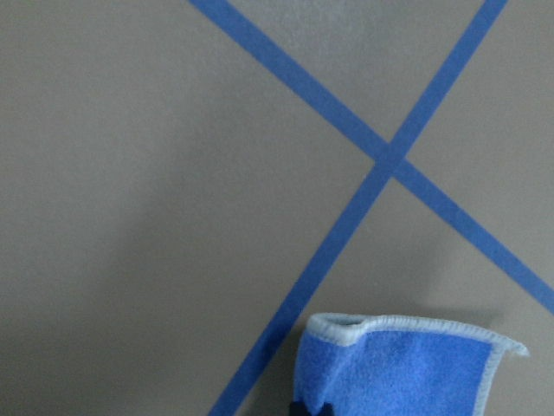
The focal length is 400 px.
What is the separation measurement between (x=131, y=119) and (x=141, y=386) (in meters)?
0.10

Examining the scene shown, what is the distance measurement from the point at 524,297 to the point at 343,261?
4.16 inches

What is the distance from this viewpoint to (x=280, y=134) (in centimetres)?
16.4

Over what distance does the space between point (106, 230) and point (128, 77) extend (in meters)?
0.06

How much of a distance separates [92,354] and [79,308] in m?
0.02

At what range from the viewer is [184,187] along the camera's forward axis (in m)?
0.15

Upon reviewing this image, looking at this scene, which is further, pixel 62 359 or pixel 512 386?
pixel 512 386

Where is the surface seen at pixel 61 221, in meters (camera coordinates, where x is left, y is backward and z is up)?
(0.078, -0.143, -0.005)

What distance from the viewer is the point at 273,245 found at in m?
0.17

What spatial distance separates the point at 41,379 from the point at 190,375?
5.3cm

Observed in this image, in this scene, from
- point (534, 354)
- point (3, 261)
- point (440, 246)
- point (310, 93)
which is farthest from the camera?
point (534, 354)

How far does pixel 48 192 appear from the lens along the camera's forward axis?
0.464 ft

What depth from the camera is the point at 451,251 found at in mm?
192

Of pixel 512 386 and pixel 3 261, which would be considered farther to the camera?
pixel 512 386

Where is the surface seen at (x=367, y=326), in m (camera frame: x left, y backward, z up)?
(-0.039, -0.175, -0.052)

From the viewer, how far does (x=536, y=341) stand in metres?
0.21

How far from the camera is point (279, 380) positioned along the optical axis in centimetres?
17.1

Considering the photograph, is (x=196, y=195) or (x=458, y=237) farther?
(x=458, y=237)

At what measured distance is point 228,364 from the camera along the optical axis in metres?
0.16

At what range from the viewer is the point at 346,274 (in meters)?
0.18

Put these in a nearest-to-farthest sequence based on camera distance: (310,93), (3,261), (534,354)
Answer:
(3,261) → (310,93) → (534,354)

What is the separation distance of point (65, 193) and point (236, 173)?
63 mm

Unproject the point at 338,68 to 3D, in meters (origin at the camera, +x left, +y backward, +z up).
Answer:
(-0.026, -0.169, 0.058)
